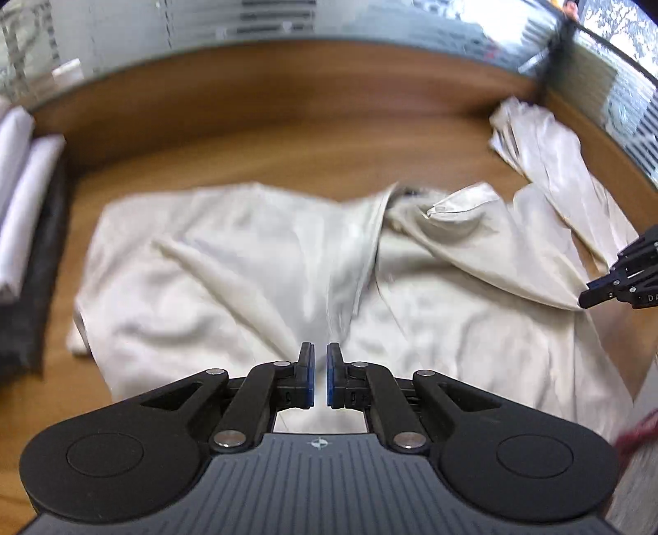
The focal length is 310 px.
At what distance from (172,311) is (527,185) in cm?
54.1

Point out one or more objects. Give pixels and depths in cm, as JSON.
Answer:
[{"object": "cream crumpled cotton shirt", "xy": [230, 267], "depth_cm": 26.3}]

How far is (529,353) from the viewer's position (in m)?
0.26

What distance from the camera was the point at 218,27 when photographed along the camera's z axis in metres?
0.26

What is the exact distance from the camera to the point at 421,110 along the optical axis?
0.48 meters

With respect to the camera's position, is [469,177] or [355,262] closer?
[355,262]

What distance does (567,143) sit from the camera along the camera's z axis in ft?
1.46

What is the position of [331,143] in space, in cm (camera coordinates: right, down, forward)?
(0.6, -19.4, 41.2)

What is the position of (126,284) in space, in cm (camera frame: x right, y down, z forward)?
(-19.5, 0.5, 25.2)

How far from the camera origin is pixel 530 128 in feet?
1.49

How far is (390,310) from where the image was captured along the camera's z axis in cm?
26.9

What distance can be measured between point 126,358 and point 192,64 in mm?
337

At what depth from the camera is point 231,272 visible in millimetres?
260

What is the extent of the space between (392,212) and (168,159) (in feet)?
1.02

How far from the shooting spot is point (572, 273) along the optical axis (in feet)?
0.97

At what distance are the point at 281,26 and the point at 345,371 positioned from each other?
15.95 inches

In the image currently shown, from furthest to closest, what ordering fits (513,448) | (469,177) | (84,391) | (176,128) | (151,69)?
(469,177), (176,128), (151,69), (84,391), (513,448)
